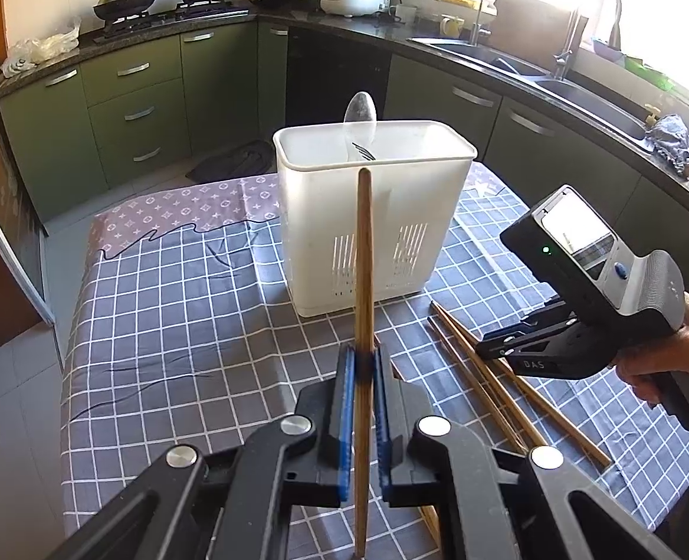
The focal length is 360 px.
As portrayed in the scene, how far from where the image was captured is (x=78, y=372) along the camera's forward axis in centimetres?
26.2

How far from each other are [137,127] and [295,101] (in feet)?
2.493

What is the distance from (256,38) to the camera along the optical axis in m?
1.449

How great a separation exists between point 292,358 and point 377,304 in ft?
0.324

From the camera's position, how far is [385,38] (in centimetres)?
96.5

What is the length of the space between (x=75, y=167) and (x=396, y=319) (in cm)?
168.5

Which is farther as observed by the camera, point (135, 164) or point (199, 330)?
point (135, 164)

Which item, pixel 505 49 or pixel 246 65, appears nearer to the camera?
pixel 505 49

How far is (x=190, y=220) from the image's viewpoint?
1.354ft

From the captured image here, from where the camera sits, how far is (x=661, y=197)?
0.558 metres

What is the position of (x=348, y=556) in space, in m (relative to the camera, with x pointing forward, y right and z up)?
(0.194, 0.000, -0.188)

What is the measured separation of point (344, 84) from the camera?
1.205 m

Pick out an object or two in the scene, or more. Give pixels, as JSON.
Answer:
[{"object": "upright chopstick", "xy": [363, 294]}]

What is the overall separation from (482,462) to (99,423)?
0.302 metres

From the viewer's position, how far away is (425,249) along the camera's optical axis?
309mm

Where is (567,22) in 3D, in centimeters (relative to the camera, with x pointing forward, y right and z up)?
(87.8, 80.1, 93.3)

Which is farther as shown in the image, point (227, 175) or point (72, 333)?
point (227, 175)

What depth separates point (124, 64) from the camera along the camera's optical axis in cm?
112.9
